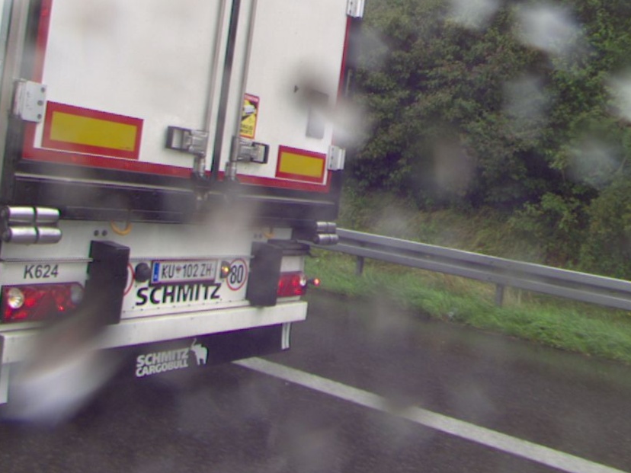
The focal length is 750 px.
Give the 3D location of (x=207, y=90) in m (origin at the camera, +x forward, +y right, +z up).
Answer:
(3.96, -0.57, 0.75)

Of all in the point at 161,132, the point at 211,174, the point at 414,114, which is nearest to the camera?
the point at 161,132

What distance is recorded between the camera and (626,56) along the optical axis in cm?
1171

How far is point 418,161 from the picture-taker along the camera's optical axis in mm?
13755

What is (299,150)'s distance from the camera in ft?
15.9

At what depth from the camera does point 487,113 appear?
594 inches

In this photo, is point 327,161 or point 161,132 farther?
point 327,161

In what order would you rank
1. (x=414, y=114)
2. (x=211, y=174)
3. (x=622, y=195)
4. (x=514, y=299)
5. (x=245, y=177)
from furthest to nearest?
1. (x=414, y=114)
2. (x=622, y=195)
3. (x=514, y=299)
4. (x=245, y=177)
5. (x=211, y=174)

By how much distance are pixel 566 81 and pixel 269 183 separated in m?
8.72

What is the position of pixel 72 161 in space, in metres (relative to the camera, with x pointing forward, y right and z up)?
(3.44, -1.09, 0.33)

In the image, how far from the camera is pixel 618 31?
39.1 ft

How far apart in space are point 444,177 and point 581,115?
2.99 meters

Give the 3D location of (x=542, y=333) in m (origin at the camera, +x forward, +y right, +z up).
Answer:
(8.37, 2.54, -1.04)

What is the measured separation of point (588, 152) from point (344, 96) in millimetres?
8775

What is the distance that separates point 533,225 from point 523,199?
4.69 ft

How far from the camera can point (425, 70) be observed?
1364 centimetres

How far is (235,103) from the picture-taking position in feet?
13.4

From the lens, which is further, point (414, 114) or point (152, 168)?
point (414, 114)

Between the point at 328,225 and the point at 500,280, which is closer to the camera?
the point at 328,225

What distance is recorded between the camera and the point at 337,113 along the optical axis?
5.07 meters

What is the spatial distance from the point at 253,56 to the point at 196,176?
0.79 m

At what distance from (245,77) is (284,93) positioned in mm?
438

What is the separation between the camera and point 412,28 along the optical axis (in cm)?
1417
